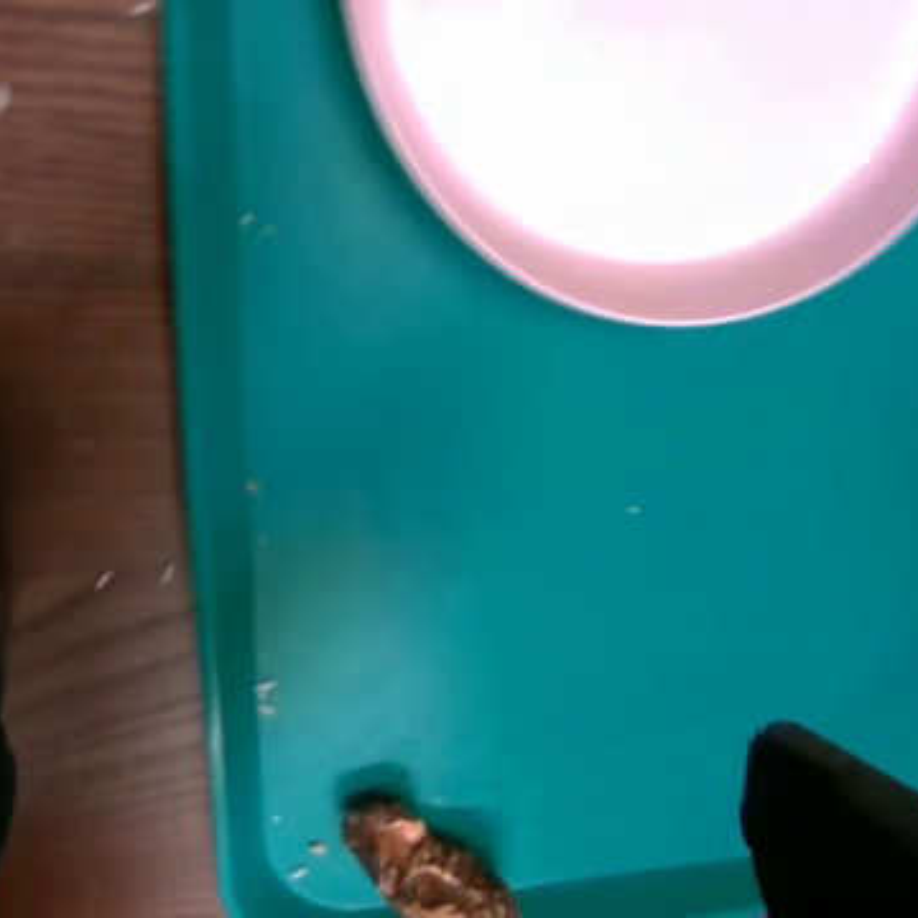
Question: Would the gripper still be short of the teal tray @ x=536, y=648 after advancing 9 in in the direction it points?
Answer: No.

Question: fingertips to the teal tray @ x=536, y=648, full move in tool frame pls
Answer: Right 2.0 in, down 4.0 in, forward 5.8 in.

